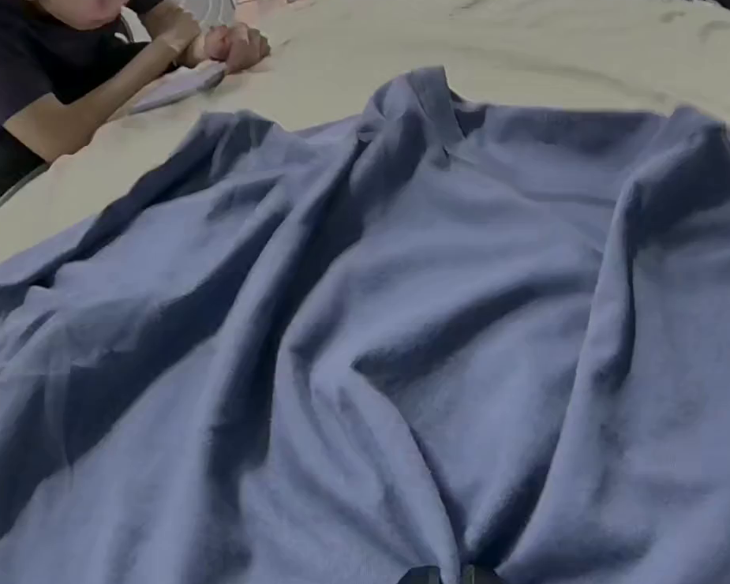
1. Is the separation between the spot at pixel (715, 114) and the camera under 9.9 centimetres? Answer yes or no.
No.
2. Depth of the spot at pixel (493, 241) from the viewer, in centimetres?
16.4 centimetres.
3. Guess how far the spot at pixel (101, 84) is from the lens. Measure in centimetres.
53.7 centimetres.
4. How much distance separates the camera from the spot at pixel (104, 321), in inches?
6.5 inches.
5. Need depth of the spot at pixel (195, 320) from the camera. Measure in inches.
6.9 inches.
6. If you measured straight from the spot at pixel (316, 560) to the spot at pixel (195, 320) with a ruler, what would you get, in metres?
0.107 metres.
